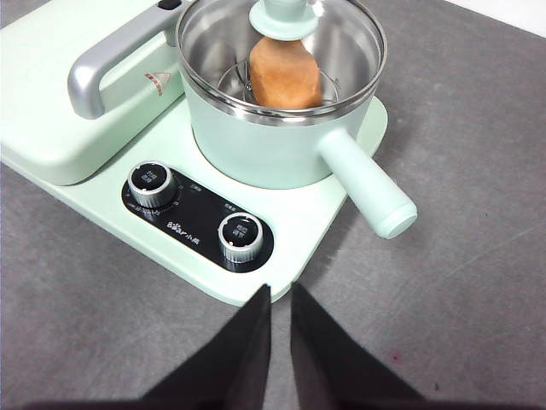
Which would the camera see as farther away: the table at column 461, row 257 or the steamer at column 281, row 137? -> table
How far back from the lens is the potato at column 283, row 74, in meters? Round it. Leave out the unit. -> 0.29
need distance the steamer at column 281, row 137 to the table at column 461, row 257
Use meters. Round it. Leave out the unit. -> 0.22
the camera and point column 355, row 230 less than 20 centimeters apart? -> No.
